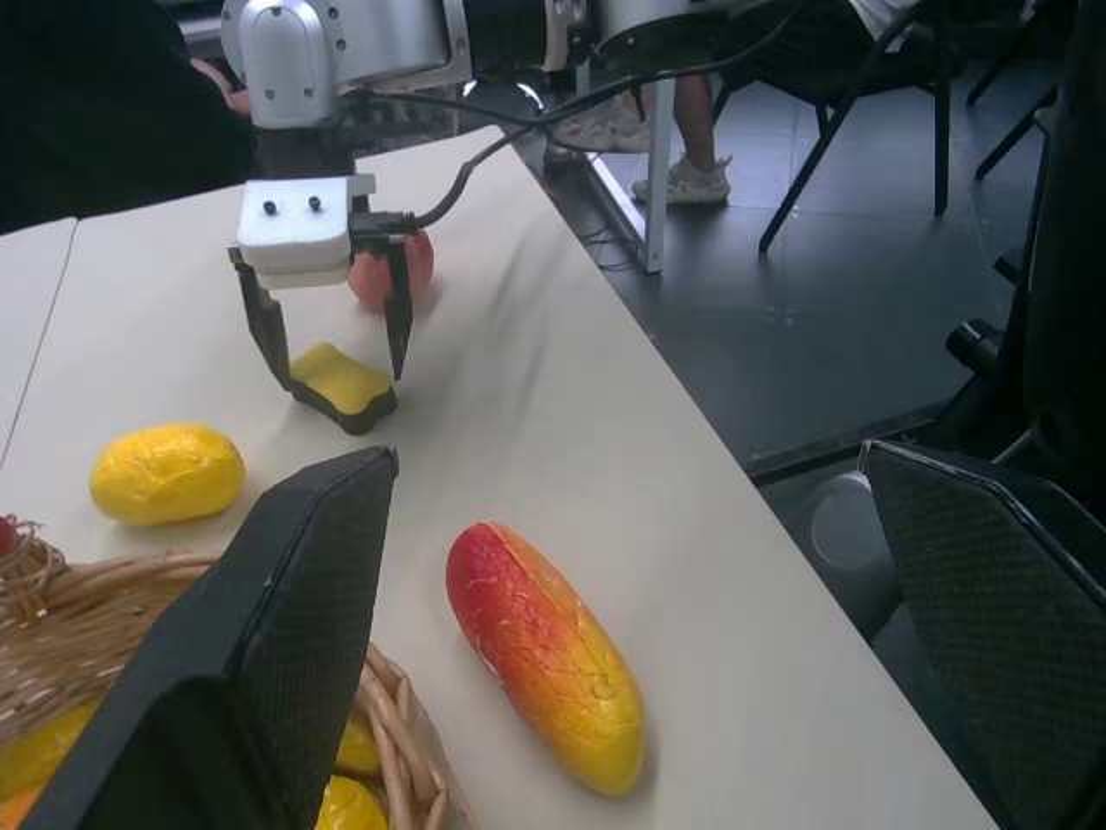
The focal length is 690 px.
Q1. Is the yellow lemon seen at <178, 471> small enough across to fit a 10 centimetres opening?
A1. Yes.

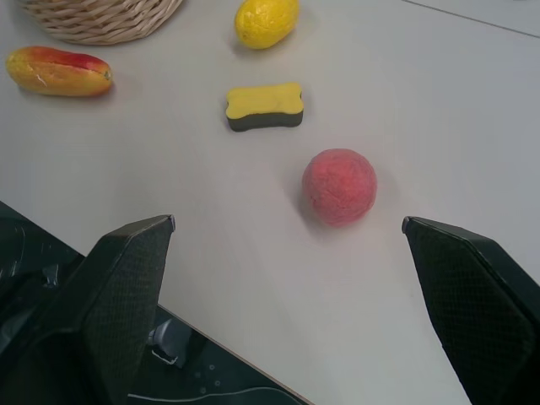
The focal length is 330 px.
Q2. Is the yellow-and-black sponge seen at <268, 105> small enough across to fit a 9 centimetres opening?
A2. Yes.

